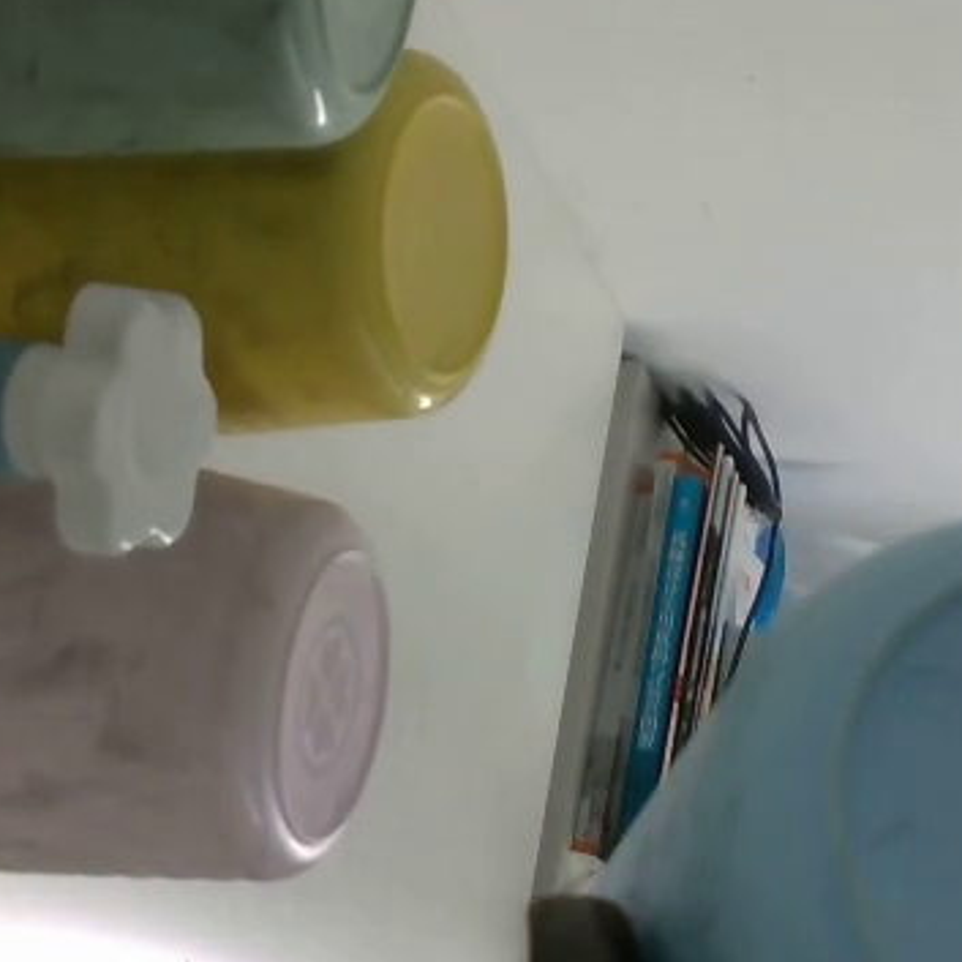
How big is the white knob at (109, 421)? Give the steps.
Physical size ≈ 3.0 cm
Endpoints: (90, 554), (128, 290)
Size in the image = sqrt((128 - 90)^2 + (554 - 290)^2) = 267 px
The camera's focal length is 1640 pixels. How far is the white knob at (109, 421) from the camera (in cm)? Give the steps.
Distance = focal length * physical size / size in the image = 1640 * 3.0 / 267 = 18.4 cm
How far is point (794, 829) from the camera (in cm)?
11.0
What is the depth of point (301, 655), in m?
0.238
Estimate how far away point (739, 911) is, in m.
0.111
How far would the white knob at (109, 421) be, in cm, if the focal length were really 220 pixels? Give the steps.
Distance = focal length * physical size / size in the image = 220 * 3.0 / 267 = 2.5 cm
